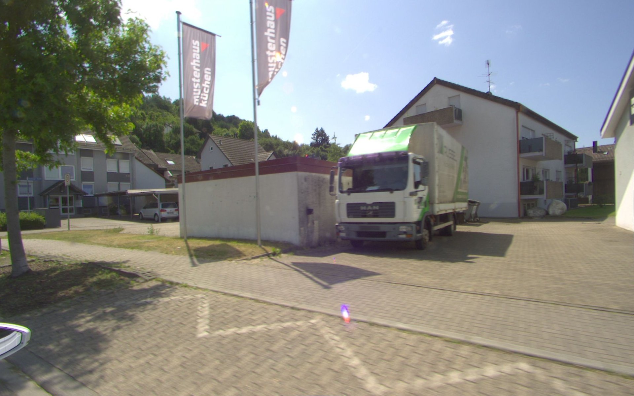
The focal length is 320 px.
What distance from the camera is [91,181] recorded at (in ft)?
118

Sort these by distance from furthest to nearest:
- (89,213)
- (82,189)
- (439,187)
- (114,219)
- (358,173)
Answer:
(89,213)
(82,189)
(114,219)
(358,173)
(439,187)

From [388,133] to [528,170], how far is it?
22.4 m

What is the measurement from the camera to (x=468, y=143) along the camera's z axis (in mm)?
24312

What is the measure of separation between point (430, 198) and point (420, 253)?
6.06 feet

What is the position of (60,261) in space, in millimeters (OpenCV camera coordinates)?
(-5821, 1263, 7349)

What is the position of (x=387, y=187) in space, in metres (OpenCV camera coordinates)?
(2.10, -0.49, 9.79)

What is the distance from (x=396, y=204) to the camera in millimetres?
8099

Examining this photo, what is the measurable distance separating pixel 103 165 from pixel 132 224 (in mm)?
18093

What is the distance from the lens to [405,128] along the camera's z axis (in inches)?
367

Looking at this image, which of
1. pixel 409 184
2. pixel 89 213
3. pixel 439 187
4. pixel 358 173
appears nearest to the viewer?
pixel 409 184

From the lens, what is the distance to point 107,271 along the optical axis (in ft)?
20.2

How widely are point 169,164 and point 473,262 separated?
6252cm

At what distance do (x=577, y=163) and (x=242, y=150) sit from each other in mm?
35836

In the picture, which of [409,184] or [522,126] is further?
[522,126]

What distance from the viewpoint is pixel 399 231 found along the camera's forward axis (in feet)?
26.3

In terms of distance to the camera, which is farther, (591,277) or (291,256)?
(291,256)

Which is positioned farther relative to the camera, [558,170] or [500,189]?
[558,170]

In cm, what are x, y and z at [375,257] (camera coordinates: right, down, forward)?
(140, 123, 777)

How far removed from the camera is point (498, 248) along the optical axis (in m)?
8.91

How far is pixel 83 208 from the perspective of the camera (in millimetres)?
35304

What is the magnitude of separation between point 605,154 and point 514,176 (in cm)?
5504

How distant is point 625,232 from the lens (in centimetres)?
1258
